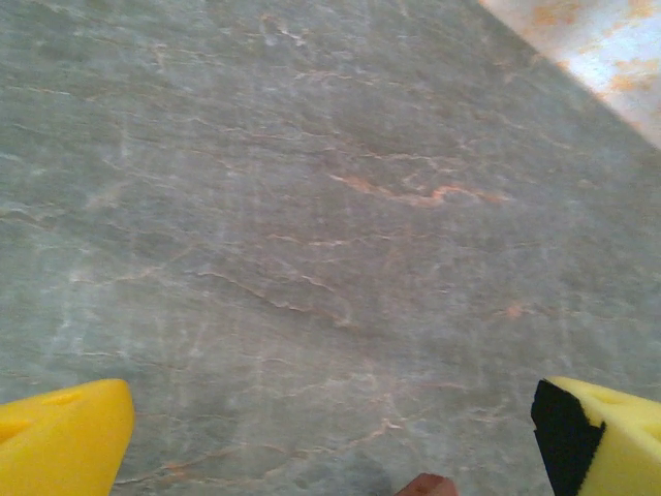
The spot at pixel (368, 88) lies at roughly 0.333 metres from the camera.
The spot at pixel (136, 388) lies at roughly 0.198 metres from the camera.
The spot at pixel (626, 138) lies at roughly 0.519 metres from the camera.
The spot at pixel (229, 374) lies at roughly 0.219 metres from the camera.
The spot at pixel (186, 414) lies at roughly 0.204 metres from the camera.
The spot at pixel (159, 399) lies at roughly 0.201 metres from the camera.
